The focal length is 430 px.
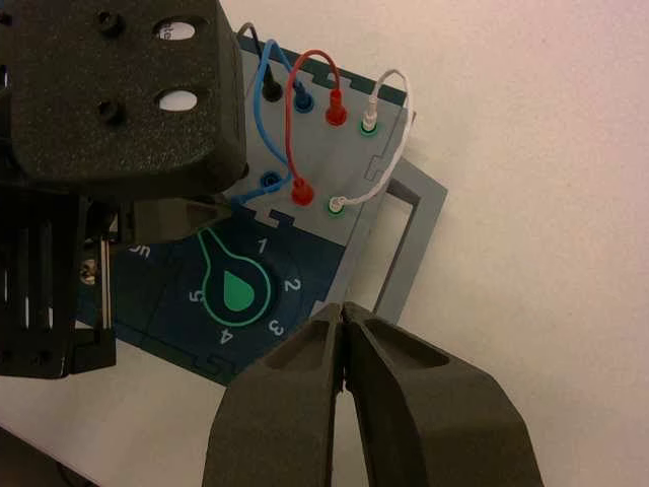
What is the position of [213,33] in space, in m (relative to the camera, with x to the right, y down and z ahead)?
(-0.023, -0.044, 0.090)

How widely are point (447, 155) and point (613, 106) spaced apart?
0.143m

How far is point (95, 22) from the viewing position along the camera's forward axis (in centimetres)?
8.9

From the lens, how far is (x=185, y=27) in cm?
9.0

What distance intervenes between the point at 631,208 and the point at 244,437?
1.274ft

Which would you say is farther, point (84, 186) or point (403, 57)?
point (403, 57)

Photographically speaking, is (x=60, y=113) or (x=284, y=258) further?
(x=284, y=258)

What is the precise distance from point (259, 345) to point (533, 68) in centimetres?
31.9

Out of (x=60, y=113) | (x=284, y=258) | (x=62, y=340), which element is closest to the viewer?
(x=60, y=113)

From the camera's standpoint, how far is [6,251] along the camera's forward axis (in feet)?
0.501

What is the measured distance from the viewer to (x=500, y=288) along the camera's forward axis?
0.350m

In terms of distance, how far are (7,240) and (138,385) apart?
24.2 centimetres

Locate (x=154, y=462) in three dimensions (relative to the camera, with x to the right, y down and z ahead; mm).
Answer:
(-140, 180, 352)

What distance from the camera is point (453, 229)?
0.356m

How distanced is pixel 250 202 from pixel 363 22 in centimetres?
21.1

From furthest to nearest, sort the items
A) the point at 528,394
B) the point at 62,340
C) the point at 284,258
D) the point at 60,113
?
the point at 528,394
the point at 284,258
the point at 62,340
the point at 60,113

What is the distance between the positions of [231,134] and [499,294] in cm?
30.9

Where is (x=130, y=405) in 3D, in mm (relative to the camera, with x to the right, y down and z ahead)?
(-162, 135, 357)

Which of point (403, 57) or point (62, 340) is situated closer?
point (62, 340)

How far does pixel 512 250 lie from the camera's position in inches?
13.86

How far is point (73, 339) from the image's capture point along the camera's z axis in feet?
0.484

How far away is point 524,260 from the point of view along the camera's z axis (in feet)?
1.152

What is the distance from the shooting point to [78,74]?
8.8cm
